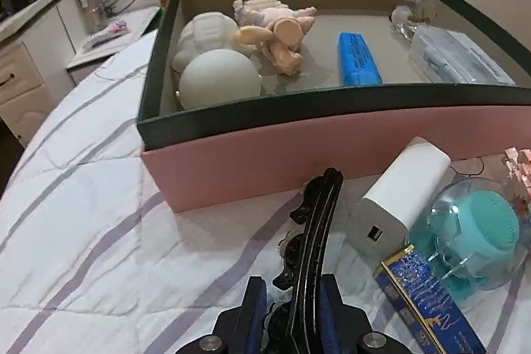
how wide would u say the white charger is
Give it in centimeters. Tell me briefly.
Approximately 2.2 centimetres.
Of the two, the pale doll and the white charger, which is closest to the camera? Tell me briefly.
That would be the white charger.
